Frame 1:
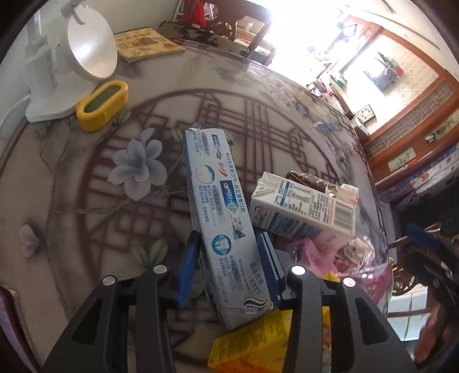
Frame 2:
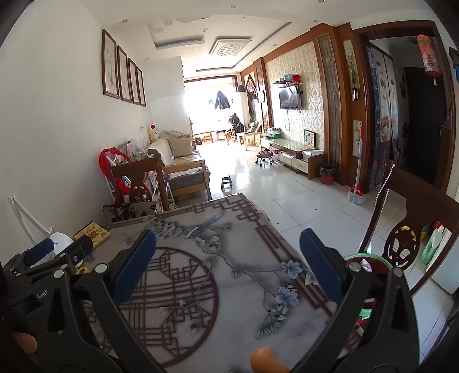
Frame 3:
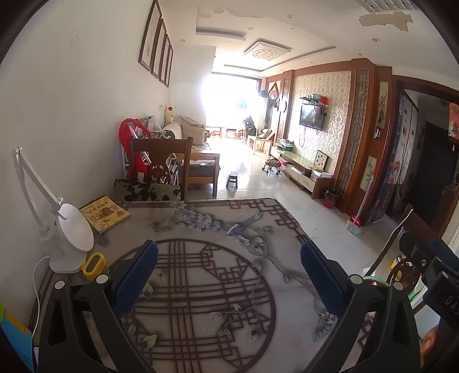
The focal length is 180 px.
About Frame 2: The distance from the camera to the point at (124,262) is 7.5 cm.
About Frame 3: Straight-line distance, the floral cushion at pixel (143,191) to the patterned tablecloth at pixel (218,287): 63.9 cm.
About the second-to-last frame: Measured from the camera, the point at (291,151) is 294.4 cm away.
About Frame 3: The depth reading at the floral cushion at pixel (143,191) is 82.1 cm.
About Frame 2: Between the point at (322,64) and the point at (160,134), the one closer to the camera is the point at (322,64).
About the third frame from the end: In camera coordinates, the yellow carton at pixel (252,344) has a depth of 10.4 cm.
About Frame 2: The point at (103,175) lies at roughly 109.1 cm from the camera.
